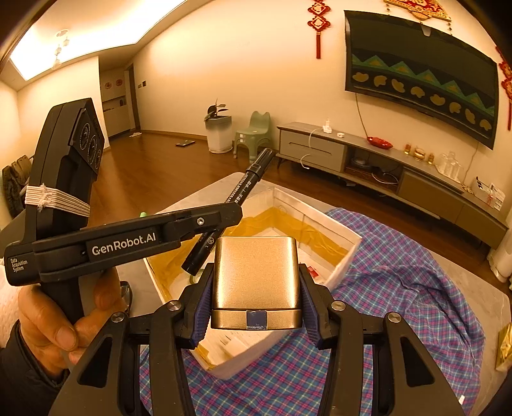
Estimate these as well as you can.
between the gold box and the plaid cloth which is further from camera
Answer: The plaid cloth is the more distant one.
I'm curious how wide the gold box is. Give it in m.
Answer: Around 0.045 metres, I'd say.
Say the depth of the marker. Give it in m.
Answer: Roughly 0.164 metres from the viewpoint.
